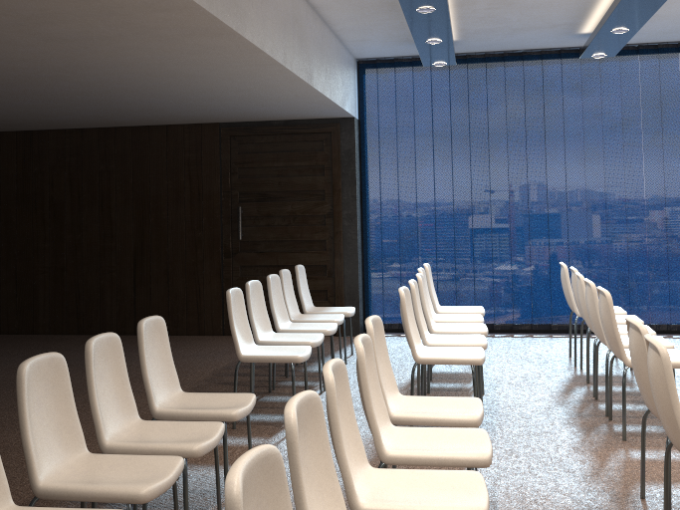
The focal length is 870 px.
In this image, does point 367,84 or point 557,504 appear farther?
point 367,84

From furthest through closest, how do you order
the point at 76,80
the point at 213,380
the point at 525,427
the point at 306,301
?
the point at 306,301
the point at 213,380
the point at 76,80
the point at 525,427

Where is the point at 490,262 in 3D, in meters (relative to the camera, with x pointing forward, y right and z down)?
(9.87, 1.67, 0.07)

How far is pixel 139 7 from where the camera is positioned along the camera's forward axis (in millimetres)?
4209

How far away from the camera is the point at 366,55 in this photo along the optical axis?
31.8 ft

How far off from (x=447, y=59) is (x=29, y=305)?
574 cm

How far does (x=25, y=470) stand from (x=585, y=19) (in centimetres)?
615

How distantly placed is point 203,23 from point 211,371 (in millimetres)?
4074

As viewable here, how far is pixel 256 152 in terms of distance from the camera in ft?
32.9

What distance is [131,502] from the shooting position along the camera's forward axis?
3.12 meters

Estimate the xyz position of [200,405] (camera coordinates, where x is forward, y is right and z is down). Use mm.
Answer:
(4527, -712, 761)

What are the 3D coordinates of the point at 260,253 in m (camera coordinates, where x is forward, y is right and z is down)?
(10.04, -0.92, -0.02)

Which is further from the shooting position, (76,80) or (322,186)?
(322,186)

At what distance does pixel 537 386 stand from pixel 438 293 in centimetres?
297

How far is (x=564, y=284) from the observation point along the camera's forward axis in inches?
316

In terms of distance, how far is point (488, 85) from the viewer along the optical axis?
973 centimetres

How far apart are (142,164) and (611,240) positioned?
5377 mm

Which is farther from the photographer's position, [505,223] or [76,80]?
[505,223]

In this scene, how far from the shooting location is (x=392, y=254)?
10029 millimetres

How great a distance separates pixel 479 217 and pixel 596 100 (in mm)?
1822

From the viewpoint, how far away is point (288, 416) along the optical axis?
8.00ft

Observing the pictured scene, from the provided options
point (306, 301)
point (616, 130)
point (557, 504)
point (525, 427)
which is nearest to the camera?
point (557, 504)

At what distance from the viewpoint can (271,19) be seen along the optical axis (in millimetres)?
5725
